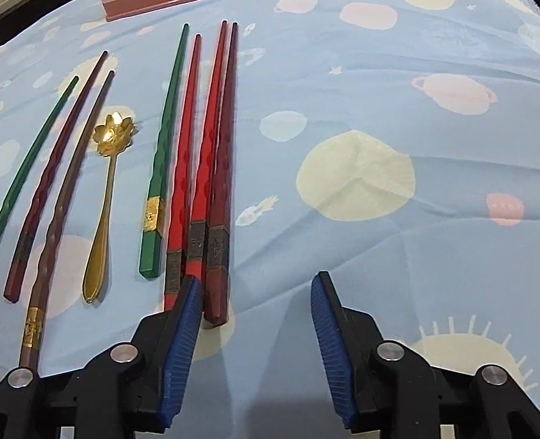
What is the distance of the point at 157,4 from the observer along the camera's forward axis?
1.081 ft

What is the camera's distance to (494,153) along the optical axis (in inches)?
5.96

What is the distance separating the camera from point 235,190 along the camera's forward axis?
0.16 metres

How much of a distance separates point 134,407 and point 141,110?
0.20 meters

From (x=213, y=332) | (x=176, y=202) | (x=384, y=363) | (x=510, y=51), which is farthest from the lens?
(x=510, y=51)

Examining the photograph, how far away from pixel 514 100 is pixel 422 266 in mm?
134

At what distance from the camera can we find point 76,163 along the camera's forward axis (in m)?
0.19

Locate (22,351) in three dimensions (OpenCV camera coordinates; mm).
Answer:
(-112, 63, 126)

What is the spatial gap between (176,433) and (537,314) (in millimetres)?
141

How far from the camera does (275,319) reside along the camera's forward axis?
0.414 ft

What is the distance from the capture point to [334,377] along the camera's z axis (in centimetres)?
8.5

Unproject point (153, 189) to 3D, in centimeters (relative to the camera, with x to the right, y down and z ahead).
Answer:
(-5.7, -1.4, 16.7)

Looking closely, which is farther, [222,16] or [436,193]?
[222,16]

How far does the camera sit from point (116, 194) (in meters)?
0.18

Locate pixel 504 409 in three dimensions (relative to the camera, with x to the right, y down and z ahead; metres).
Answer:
(0.051, 0.042, 0.057)

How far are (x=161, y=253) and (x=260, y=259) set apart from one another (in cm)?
4.4

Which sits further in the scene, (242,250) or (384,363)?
(242,250)

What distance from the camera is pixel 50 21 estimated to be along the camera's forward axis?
416 millimetres

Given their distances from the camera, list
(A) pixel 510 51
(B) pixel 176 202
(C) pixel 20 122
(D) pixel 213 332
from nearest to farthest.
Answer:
(D) pixel 213 332 → (B) pixel 176 202 → (A) pixel 510 51 → (C) pixel 20 122

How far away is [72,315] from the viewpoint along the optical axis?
13.9 cm

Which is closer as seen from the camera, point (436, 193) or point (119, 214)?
point (436, 193)

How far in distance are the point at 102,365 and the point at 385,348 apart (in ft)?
0.22

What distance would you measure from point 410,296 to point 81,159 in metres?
0.20
